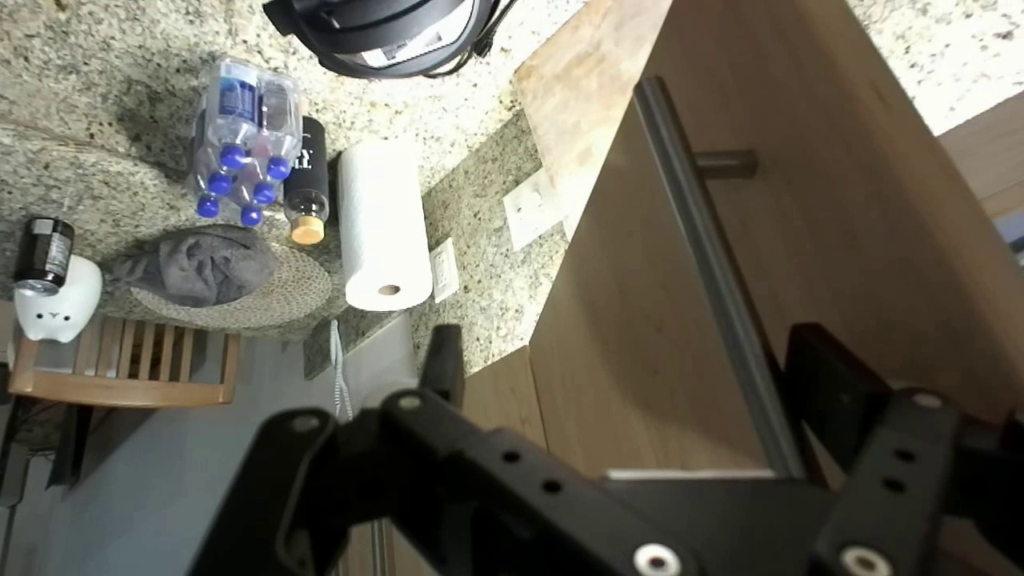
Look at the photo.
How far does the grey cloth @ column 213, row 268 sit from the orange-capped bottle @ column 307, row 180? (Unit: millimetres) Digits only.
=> 268
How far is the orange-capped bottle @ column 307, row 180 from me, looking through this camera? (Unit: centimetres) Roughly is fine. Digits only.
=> 98
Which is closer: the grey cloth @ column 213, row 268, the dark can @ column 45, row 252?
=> dark can
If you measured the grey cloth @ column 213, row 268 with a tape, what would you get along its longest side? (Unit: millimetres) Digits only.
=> 321
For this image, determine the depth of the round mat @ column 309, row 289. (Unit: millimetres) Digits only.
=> 1306
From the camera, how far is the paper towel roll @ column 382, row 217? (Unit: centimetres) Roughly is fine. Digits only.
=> 104
